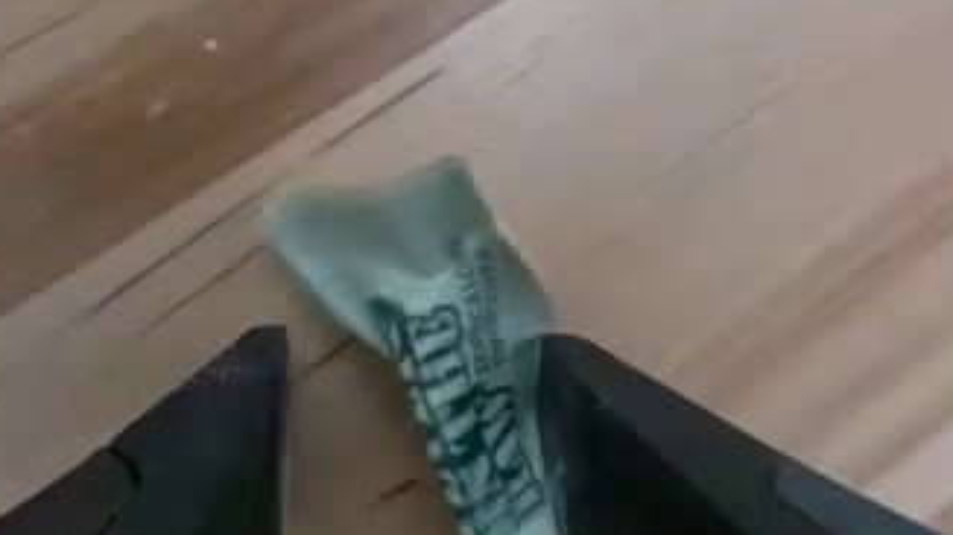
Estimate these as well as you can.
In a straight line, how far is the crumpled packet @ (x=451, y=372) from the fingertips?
0.4 cm away.

